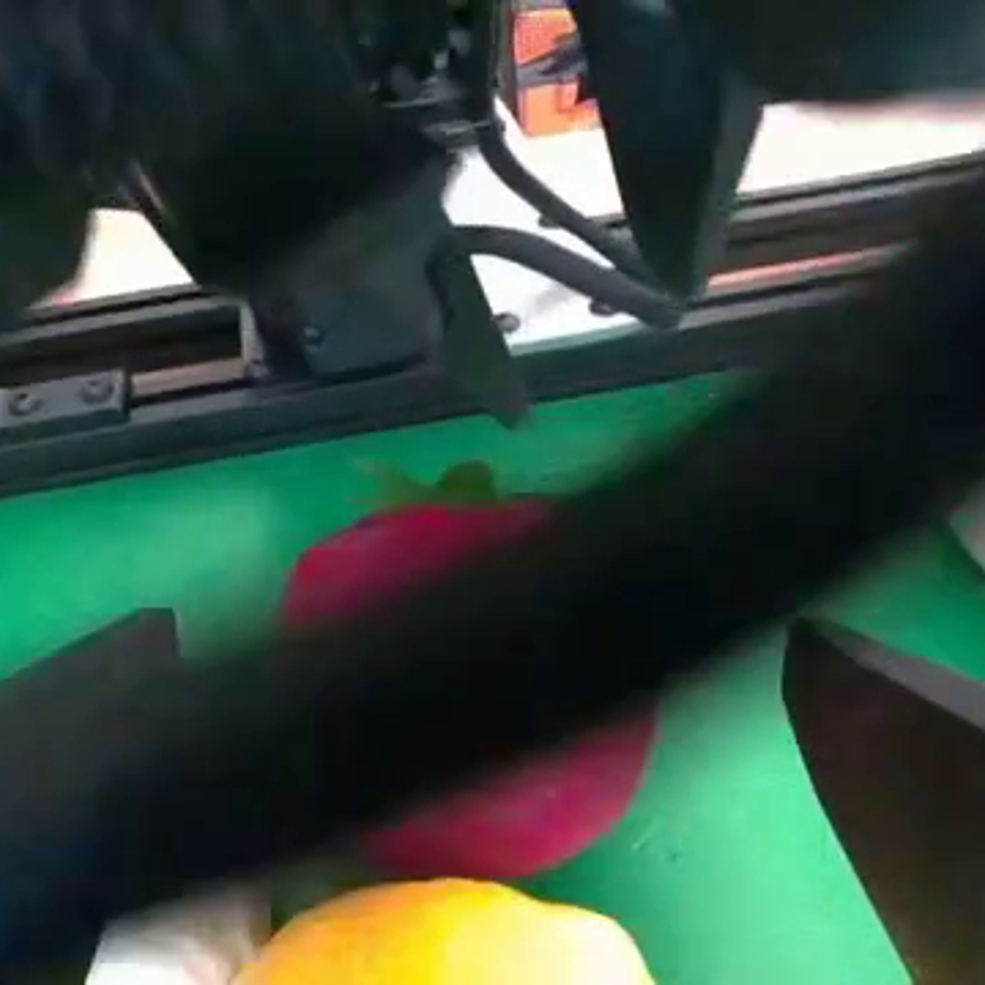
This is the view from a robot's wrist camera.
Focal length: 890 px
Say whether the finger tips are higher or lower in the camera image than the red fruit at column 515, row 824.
higher
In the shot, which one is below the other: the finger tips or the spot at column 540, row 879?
the spot at column 540, row 879
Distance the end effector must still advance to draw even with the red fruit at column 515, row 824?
1.6 centimeters
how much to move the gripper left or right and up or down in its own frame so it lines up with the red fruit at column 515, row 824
0.7 centimeters to the right, 4.1 centimeters down
